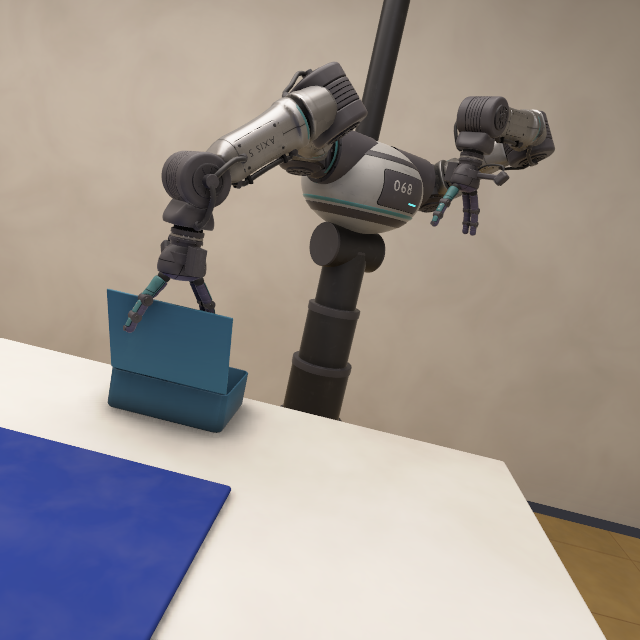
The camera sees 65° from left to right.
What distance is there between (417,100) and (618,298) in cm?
119.1

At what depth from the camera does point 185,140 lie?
2.202 m

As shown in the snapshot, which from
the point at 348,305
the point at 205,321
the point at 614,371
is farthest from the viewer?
the point at 614,371

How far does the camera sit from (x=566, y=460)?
2.273 m

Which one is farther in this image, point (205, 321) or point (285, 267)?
point (285, 267)

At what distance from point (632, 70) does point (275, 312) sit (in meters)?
1.750

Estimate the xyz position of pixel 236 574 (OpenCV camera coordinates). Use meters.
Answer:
(-0.069, 0.212, 0.418)

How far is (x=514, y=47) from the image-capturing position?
200.8 cm

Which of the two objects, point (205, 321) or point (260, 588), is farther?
point (205, 321)

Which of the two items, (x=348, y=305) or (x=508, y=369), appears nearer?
(x=348, y=305)

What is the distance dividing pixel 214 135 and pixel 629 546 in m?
2.490

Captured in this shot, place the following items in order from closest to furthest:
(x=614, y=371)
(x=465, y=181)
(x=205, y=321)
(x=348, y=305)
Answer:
(x=205, y=321), (x=465, y=181), (x=348, y=305), (x=614, y=371)

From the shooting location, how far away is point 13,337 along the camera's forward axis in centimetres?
244.8

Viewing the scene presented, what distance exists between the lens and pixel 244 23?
6.874 feet

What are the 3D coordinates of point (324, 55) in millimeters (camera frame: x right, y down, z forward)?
(19, -1099, 2085)

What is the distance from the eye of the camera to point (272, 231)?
7.321ft

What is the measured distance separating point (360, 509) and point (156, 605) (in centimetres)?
25.5

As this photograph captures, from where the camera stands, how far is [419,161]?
1047 millimetres

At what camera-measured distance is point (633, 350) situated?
216.1 centimetres

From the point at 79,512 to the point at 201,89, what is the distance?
6.876ft

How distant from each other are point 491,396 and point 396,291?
0.641 metres

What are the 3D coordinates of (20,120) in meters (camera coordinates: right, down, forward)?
(-1.350, -0.899, 2.261)

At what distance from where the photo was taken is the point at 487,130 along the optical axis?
769 mm
